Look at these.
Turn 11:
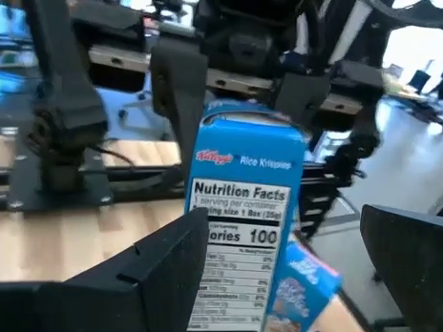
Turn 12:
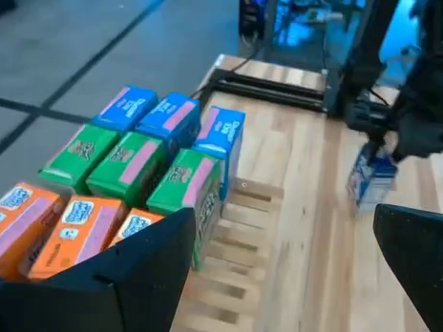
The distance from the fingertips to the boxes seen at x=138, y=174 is 21.5 centimeters.
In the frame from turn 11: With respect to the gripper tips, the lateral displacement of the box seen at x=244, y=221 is 1.5 centimeters to the left.
